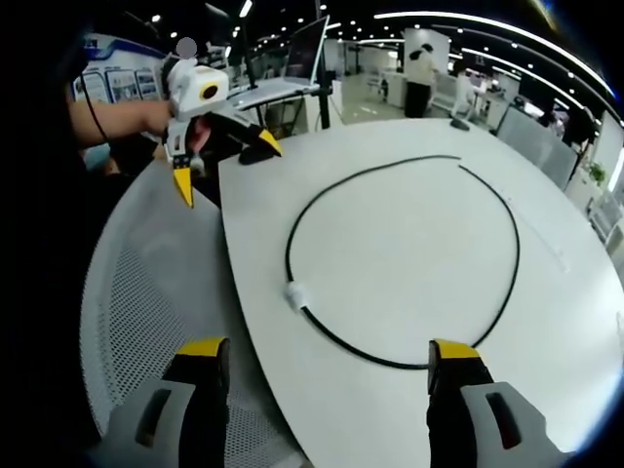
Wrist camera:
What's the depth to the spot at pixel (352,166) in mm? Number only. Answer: 423
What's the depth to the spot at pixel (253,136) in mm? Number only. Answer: 268
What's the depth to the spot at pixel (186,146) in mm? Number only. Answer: 194
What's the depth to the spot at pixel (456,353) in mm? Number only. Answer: 77
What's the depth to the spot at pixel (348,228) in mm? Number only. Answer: 308
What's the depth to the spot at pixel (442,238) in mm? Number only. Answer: 285
